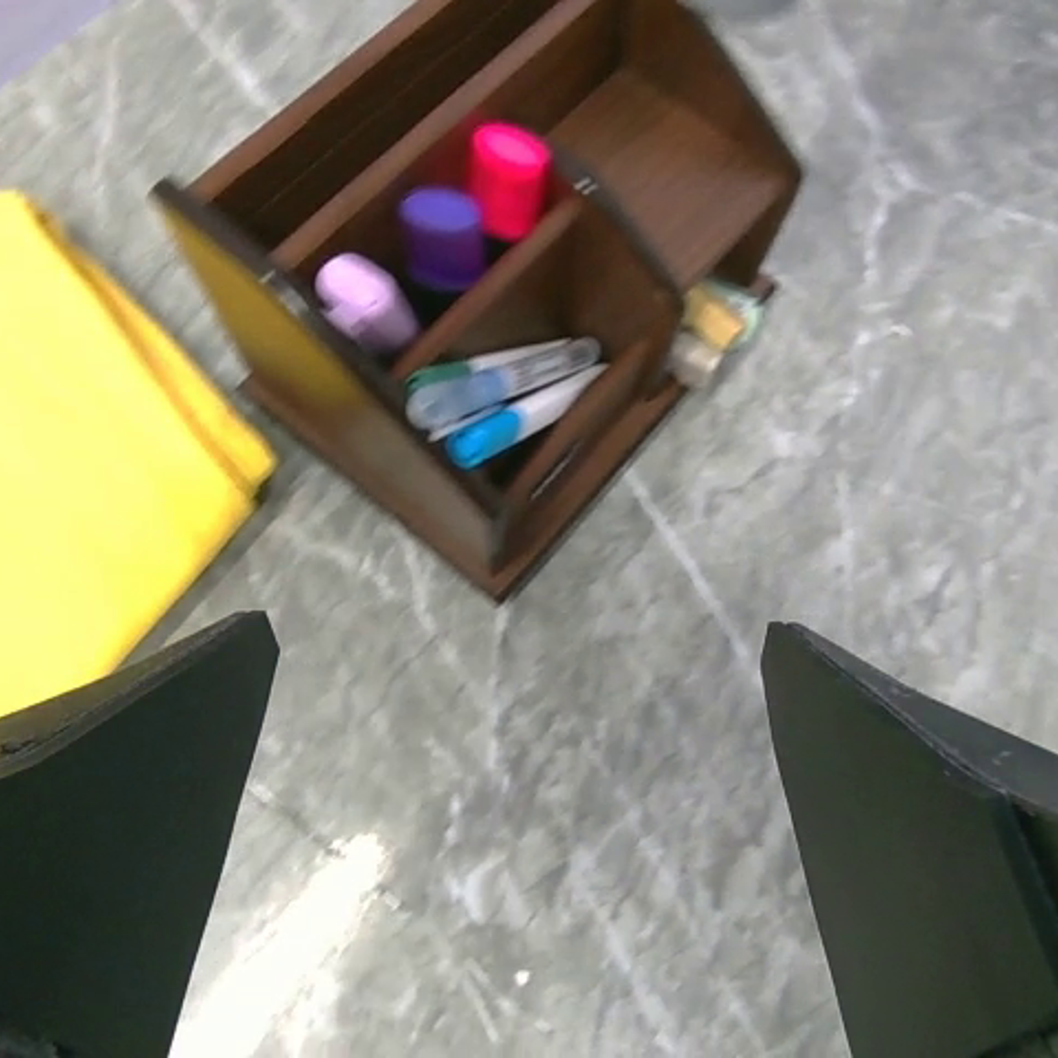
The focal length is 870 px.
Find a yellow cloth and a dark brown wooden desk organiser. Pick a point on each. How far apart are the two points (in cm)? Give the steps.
Yellow cloth: pixel (56, 472), depth ≈ 32.7 cm
Dark brown wooden desk organiser: pixel (677, 177), depth ≈ 32.2 cm
Offset across the image ≈ 26.1 cm
Depth offset = 32.7 − 32.2 = 0.5 cm
Straight-line distance = √(offset across the image² + depth offset²) = √(26.1² + 0.5²) = 26.1 cm
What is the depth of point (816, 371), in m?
0.400
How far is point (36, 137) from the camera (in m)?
0.413
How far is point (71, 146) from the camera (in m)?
0.412
